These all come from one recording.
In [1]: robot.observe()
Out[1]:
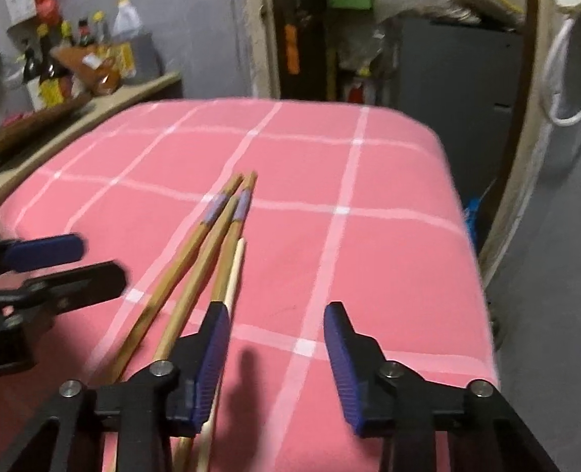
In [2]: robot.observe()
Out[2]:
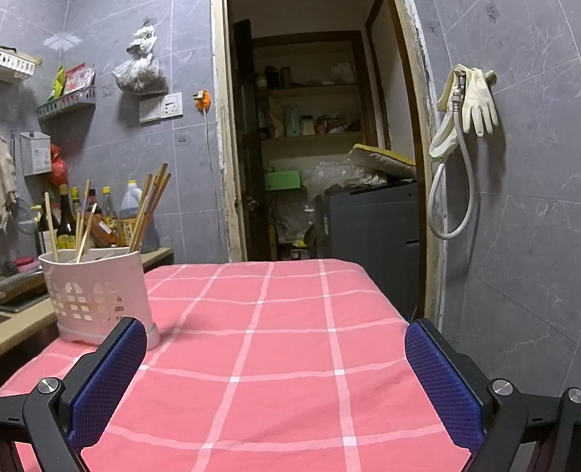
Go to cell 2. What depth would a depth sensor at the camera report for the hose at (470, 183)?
Approx. 857 millimeters
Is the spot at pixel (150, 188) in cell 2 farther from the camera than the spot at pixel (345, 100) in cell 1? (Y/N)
N
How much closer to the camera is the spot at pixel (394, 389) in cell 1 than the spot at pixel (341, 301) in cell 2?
395 millimeters
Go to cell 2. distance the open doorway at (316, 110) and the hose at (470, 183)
Approx. 1605 millimeters
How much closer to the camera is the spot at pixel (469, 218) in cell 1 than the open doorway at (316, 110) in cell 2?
1197 millimeters
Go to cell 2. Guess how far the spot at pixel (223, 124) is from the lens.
Approx. 989 millimeters
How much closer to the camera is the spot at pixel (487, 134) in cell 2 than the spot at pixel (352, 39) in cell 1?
790 millimeters
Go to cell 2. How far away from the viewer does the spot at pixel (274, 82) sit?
Approx. 2155 millimeters
